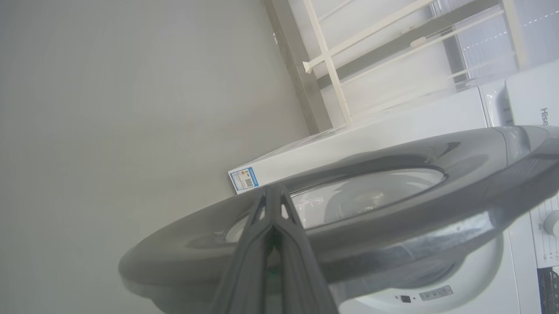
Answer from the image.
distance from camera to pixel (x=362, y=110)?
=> 1.212 meters
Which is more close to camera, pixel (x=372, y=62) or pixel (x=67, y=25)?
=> pixel (x=67, y=25)
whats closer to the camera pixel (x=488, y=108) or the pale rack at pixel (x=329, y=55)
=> pixel (x=488, y=108)
